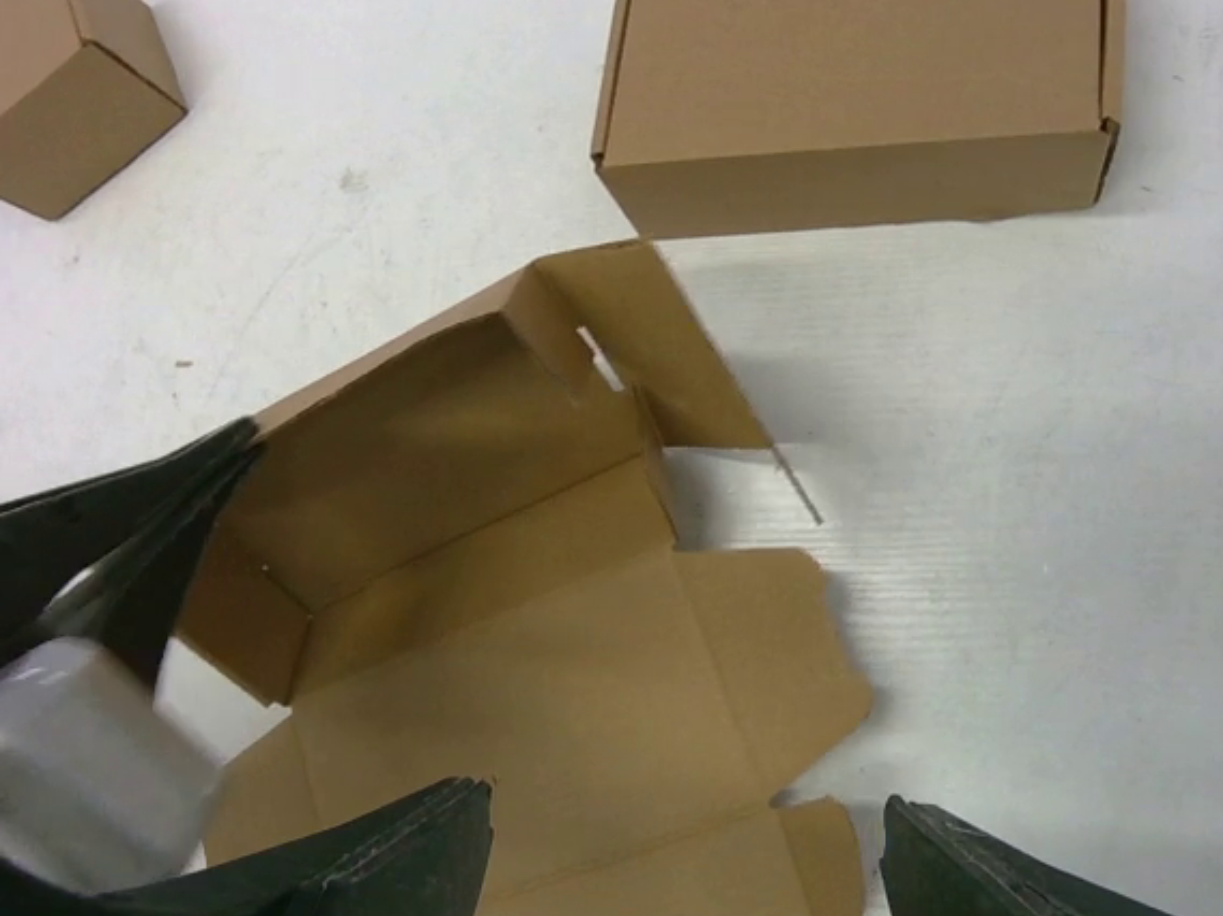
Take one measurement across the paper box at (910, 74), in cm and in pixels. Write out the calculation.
Actual size ≈ 17.3 cm
Edge pixels: (603, 92), (1120, 62)
Apparent size = √((1120 − 603)² + (92 − 62)²) = 518 px
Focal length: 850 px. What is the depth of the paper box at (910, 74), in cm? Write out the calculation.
Distance = focal length × actual size / apparent size = 850 × 17.3 / 518 = 28.4 cm
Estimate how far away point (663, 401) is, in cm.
30.4
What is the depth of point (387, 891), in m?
0.084
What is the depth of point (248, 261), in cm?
42.7
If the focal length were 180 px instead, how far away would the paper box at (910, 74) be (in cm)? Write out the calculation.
Distance = focal length × actual size / apparent size = 180 × 17.3 / 518 = 6.0 cm
